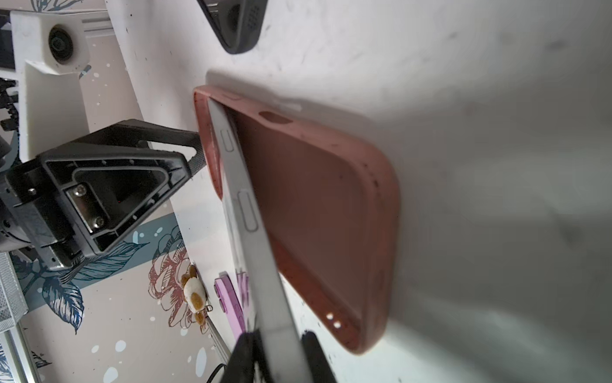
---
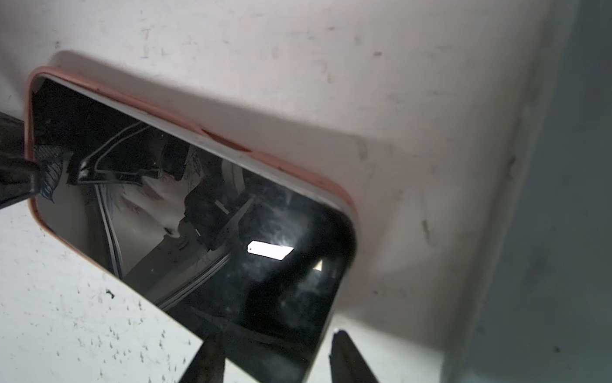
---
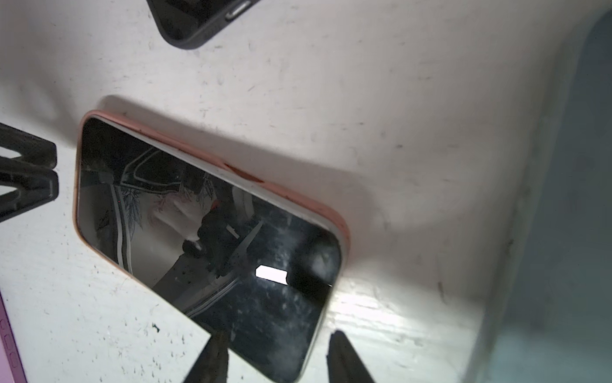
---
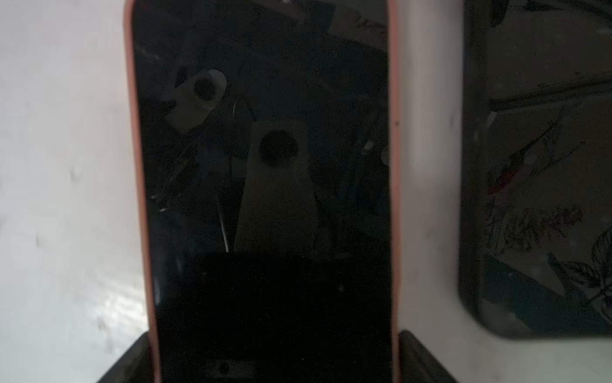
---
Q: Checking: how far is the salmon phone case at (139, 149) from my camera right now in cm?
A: 8.0
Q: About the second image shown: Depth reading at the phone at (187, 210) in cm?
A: 9.9
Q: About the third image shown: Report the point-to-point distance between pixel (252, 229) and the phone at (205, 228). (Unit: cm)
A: 2.3
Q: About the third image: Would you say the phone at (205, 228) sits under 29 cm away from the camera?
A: yes
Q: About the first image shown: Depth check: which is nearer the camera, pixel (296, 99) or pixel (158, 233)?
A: pixel (296, 99)
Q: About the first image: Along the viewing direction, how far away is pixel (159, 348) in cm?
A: 69.9
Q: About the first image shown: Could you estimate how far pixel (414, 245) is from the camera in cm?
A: 8.1
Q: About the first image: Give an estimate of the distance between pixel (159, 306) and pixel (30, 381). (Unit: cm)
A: 25.9
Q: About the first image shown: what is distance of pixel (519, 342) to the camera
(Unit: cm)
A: 6.7
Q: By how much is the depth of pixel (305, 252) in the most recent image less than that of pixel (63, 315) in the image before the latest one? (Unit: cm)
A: 10.6
